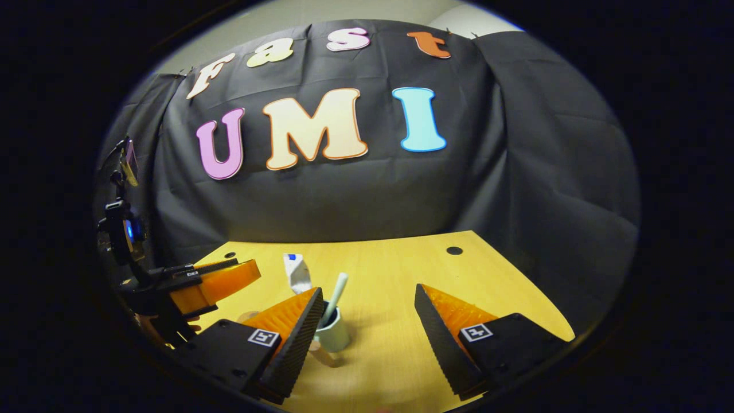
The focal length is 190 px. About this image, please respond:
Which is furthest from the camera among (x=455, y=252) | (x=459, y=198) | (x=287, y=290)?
(x=459, y=198)

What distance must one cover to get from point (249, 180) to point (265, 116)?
0.292 m

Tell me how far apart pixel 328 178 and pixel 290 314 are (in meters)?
0.557

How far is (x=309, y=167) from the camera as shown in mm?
598

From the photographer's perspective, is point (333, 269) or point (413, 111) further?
point (413, 111)

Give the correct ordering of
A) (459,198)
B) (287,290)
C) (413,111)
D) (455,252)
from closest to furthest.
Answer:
(287,290) → (455,252) → (413,111) → (459,198)

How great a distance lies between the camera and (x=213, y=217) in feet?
1.914

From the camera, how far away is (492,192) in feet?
1.889

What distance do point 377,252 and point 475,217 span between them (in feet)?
1.318

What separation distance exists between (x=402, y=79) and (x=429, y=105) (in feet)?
0.524

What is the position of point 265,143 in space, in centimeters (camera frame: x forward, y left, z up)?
(56.7, 38.3, 29.1)

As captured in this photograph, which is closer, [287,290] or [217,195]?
[287,290]

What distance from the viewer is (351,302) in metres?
0.336

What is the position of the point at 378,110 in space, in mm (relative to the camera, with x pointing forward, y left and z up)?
(545, -36, 399)

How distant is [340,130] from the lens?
1.859 ft

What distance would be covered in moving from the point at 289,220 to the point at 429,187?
0.525 metres

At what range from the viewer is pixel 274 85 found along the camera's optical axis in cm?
49.3

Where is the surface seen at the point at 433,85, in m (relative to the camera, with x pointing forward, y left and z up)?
(0.492, -0.246, 0.537)

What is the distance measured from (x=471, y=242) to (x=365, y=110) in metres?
0.607

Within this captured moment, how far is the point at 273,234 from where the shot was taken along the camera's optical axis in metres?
0.667

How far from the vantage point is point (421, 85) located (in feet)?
1.641

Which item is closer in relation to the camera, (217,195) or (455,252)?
(455,252)

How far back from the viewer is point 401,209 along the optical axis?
0.624 m
